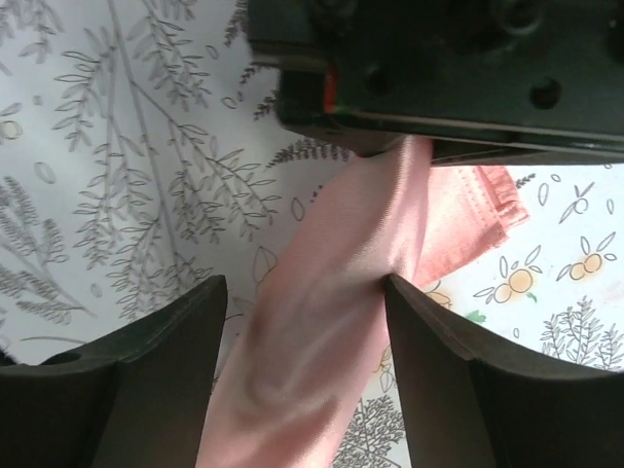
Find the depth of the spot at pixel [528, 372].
6.4 cm.
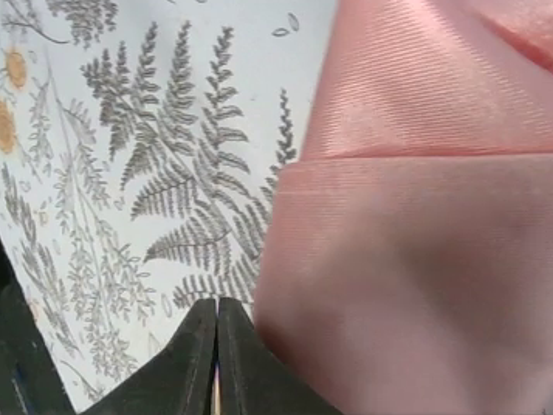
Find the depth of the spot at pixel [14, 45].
28.4 cm.
